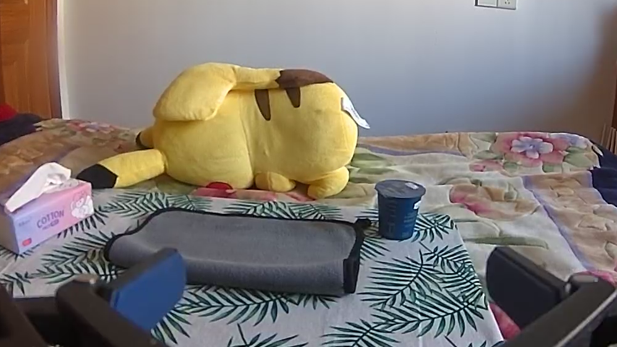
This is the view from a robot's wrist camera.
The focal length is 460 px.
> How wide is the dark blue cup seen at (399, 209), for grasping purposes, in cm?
The dark blue cup seen at (399, 209) is approximately 5.3 centimeters in width.
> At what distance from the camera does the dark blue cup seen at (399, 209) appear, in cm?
The dark blue cup seen at (399, 209) has a depth from the camera of 59.6 centimeters.
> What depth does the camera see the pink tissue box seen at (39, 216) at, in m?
Measured from the camera, the pink tissue box seen at (39, 216) is 0.505 meters away.
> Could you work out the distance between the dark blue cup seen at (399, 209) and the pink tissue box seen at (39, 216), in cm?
A string stretched from the dark blue cup seen at (399, 209) to the pink tissue box seen at (39, 216) would measure 48.2 centimeters.
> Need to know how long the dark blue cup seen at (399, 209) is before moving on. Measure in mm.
End to end, the dark blue cup seen at (399, 209) spans about 82 millimeters.
